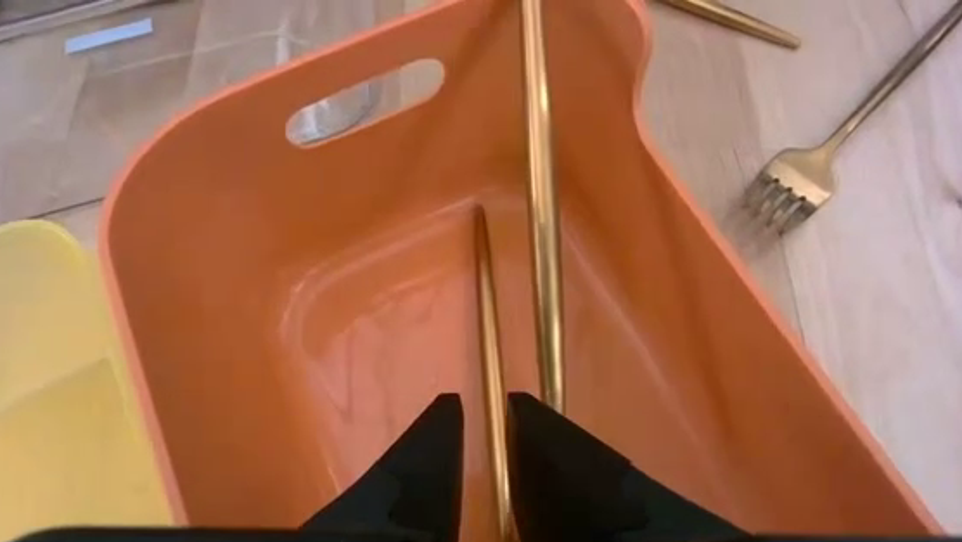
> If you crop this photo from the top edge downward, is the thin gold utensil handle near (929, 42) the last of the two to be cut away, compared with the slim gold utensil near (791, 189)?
no
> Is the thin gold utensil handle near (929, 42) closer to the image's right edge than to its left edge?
yes
